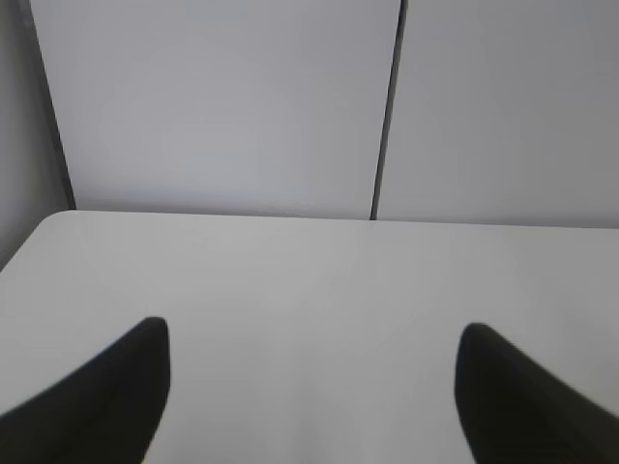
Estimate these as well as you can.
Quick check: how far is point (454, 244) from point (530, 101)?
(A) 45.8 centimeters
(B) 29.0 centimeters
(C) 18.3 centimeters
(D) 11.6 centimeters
(C)
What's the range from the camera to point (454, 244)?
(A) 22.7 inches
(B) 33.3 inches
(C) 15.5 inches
(A)
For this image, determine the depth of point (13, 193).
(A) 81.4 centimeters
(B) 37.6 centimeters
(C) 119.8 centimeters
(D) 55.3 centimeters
(D)
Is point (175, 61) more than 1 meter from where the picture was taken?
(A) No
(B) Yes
(A)
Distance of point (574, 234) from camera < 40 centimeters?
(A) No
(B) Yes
(A)
